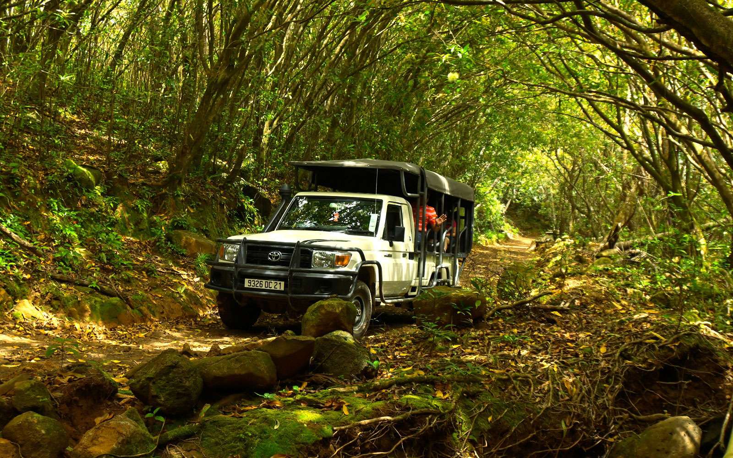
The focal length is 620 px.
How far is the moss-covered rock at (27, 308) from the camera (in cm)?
742.2
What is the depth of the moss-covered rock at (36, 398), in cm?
395.1
